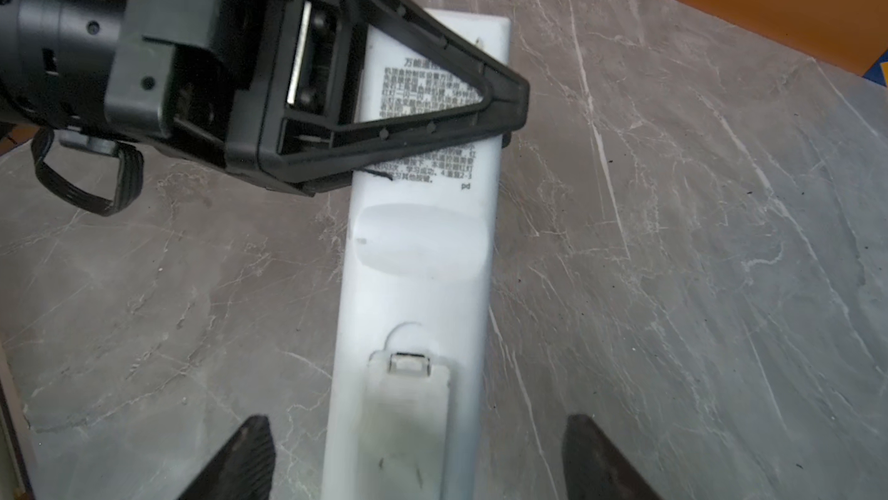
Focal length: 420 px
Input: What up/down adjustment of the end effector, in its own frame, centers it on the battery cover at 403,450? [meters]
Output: down: 0.031
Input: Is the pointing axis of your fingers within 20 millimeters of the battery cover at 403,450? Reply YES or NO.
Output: NO
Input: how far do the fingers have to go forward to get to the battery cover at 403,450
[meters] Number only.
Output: 0.018
